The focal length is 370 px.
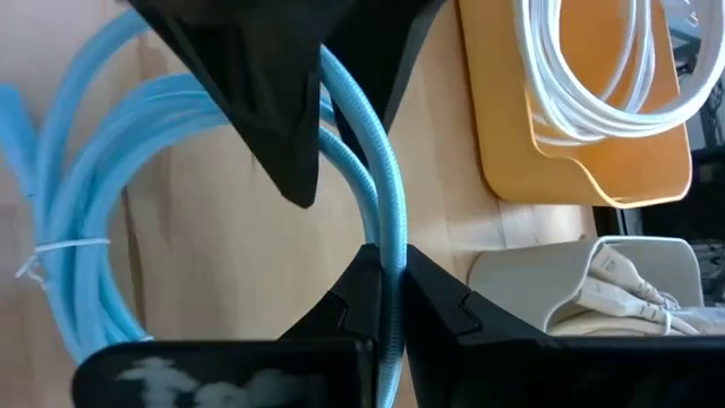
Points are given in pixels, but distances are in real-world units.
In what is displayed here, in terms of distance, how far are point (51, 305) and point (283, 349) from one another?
129 millimetres

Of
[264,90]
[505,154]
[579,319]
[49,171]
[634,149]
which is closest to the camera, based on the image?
[264,90]

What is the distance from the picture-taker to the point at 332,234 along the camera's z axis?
196 mm

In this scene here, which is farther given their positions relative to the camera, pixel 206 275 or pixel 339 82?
pixel 206 275

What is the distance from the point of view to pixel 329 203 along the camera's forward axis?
19.7cm

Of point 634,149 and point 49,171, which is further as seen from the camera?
point 634,149

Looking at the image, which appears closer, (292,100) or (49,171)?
(292,100)

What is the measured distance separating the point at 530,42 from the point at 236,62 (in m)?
0.19

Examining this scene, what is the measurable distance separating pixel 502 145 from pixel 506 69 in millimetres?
47

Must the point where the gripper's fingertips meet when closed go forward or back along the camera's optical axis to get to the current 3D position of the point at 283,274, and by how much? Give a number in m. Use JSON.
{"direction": "forward", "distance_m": 0.070}

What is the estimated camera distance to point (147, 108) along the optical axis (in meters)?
0.12

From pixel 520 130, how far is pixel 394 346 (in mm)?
181

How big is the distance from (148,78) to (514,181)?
8.37 inches

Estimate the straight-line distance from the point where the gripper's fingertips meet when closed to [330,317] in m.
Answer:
0.05

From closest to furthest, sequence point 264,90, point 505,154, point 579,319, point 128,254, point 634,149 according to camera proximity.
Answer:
point 264,90
point 128,254
point 579,319
point 505,154
point 634,149

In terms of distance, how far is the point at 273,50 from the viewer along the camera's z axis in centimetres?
7.2

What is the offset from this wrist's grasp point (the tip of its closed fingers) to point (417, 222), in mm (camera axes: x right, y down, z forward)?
(24, -7, 118)

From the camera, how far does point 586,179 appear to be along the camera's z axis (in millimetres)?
204

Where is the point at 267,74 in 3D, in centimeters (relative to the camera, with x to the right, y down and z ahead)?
(-1.9, -2.7, 7.6)

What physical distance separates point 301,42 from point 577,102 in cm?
20.4

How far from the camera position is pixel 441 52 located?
25.6 cm

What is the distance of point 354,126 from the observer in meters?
0.09

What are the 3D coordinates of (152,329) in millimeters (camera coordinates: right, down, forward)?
(-85, 51, 149)

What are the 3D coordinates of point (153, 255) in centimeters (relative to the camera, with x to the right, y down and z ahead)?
(-8.7, 2.1, 15.2)

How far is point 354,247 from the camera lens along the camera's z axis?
0.20 meters

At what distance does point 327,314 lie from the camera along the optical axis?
0.218 feet

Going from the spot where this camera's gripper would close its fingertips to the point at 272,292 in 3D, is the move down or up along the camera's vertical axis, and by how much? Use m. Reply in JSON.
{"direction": "down", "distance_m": 0.024}
